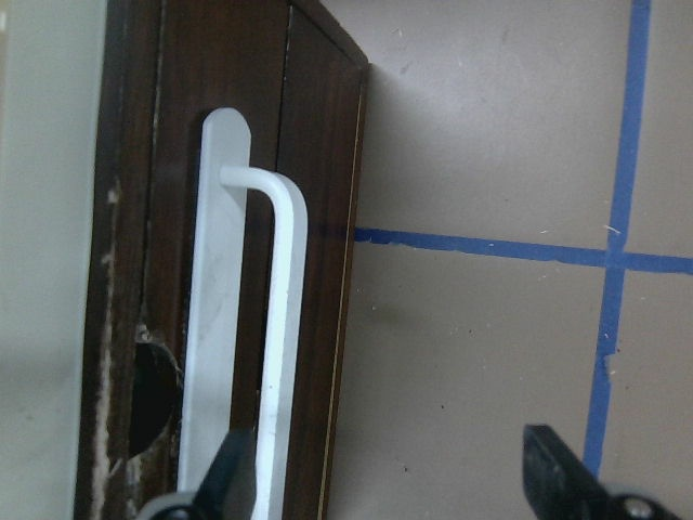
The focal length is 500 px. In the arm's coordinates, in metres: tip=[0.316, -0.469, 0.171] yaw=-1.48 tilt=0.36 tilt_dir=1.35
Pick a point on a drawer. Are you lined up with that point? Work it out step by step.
Drawer: pixel (325, 217)
Where the gripper would land: (460, 353)
Gap right in the image ≈ -0.068 m
Gap up in the image ≈ 0.087 m
Image right, in the arm's axes = (cos(yaw), sin(yaw)) = (cos(-1.48), sin(-1.48)) = (0.091, -0.996)
Image up, in the arm's axes = (-sin(yaw), cos(yaw)) = (0.996, 0.091)
Move = gap right × image right + gap up × image up = -0.068 × (0.091, -0.996) + 0.087 × (0.996, 0.091) = (0.080, 0.076) m
Target = tip + move = (0.316, -0.469) + (0.080, 0.076) = (0.396, -0.393) m
Length of the move = √(0.080² + 0.076²) = 0.110 m
Lined up (within 0.02 m)? 0.110 ≥ 0.02, so no
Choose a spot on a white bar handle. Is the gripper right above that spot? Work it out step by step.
White bar handle: pixel (277, 324)
Where the gripper would land: (460, 353)
Gap right in the image ≈ -0.043 m
Gap up in the image ≈ 0.036 m
Image right, in the arm's axes = (cos(yaw), sin(yaw)) = (cos(-1.48), sin(-1.48)) = (0.091, -0.996)
Image up, in the arm's axes = (-sin(yaw), cos(yaw)) = (0.996, 0.091)
Move = gap right × image right + gap up × image up = -0.043 × (0.091, -0.996) + 0.036 × (0.996, 0.091) = (0.032, 0.046) m
Target = tip + move = (0.316, -0.469) + (0.032, 0.046) = (0.348, -0.423) m
Length of the move = √(0.032² + 0.046²) = 0.056 m
Lined up (within 0.02 m)? 0.056 ≥ 0.02, so no
